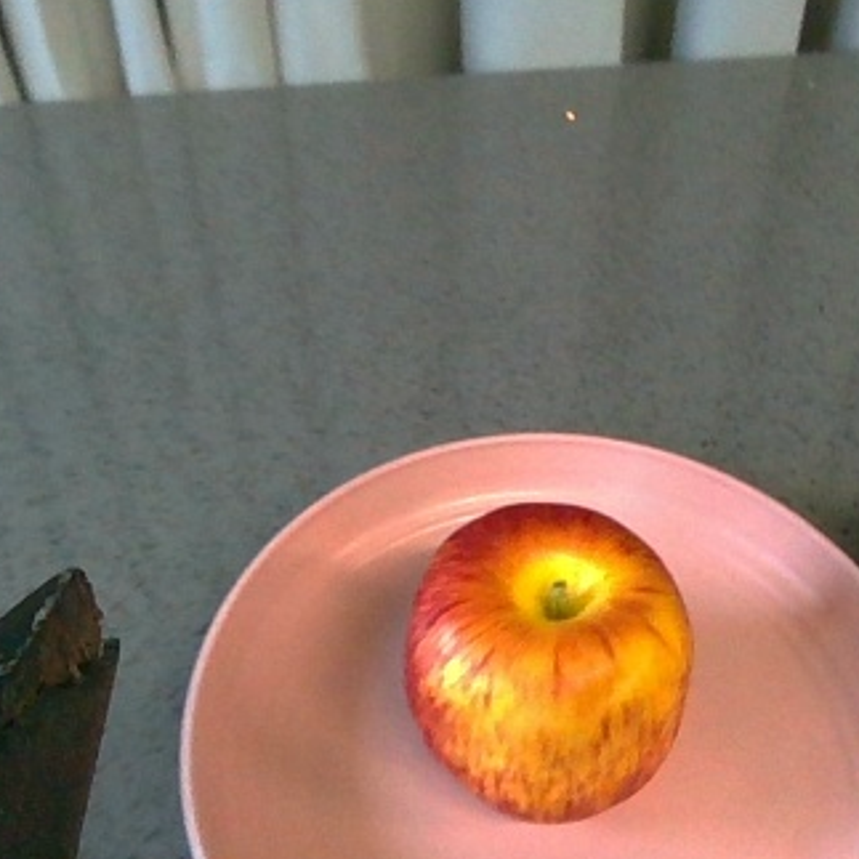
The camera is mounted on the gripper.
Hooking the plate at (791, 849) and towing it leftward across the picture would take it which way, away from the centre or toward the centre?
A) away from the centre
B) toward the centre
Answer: B
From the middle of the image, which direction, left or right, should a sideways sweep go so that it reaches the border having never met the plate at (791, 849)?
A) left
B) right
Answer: A
